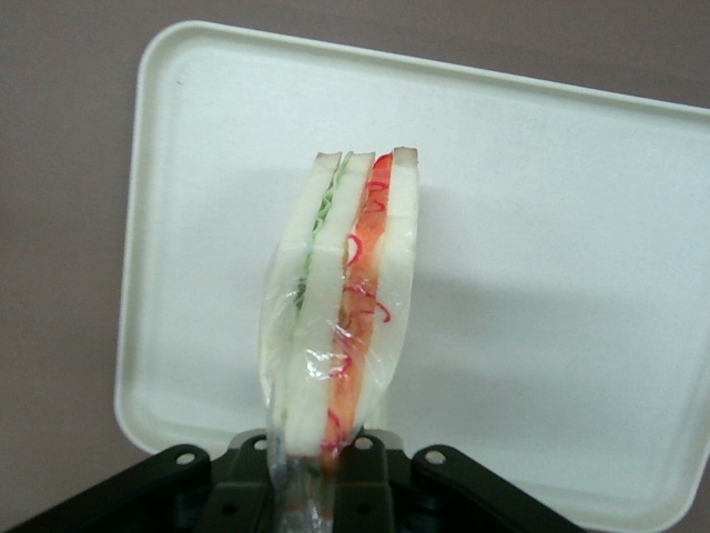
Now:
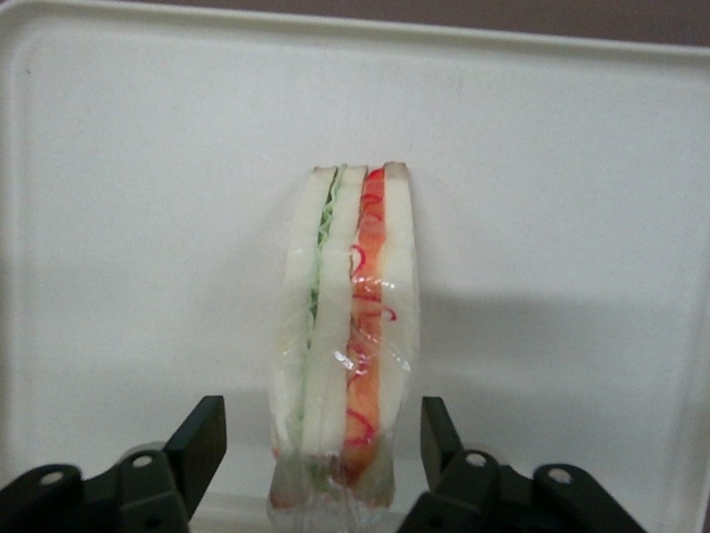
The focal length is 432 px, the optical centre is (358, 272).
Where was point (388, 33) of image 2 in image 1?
[489, 78]
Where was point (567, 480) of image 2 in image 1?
on the gripper
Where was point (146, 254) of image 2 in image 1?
[264, 245]
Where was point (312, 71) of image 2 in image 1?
[421, 103]
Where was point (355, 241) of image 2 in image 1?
moved
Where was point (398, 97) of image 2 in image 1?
[490, 131]
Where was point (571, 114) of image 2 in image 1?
[631, 159]
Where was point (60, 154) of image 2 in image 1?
[198, 155]
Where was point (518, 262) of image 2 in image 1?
[572, 276]
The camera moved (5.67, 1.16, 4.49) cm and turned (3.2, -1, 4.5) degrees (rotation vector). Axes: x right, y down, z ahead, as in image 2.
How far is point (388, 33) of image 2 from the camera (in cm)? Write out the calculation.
Same point in image 1: (489, 78)
Lens distortion: small
Corrected for the turn = (489, 78) rotated by (-3.2, 1, -4.5) degrees = (480, 96)
Shift in x = 480 - 388 = 92 px
Pixels from centre = 480 - 358 = 122 px
Depth = (focal length * move right - pixels from centre * move ahead) / shift = (432 * 5.67 - 122 * 4.49) / 92 = (2449.44 - 547.78) / 92 = 1901.66 / 92 = 20.7 cm
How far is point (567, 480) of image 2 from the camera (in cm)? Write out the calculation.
Same point in image 1: it moves with the camera, so can't triangulate
Depth: about 9.9 cm
